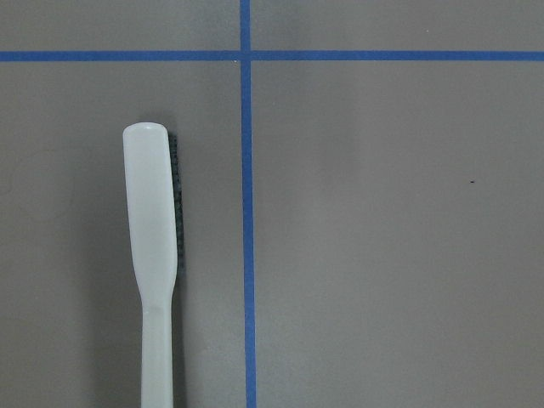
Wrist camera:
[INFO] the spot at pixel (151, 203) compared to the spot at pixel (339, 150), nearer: The spot at pixel (151, 203).
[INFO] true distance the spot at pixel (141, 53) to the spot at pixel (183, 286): 23.3 centimetres.
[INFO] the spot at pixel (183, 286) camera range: 38.7 centimetres.
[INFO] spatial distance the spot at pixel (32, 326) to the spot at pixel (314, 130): 33.6 centimetres.
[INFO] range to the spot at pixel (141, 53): 38.6 centimetres.
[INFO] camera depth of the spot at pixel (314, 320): 39.3 centimetres.
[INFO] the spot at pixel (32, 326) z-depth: 37.9 centimetres.
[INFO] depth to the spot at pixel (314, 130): 39.5 centimetres.
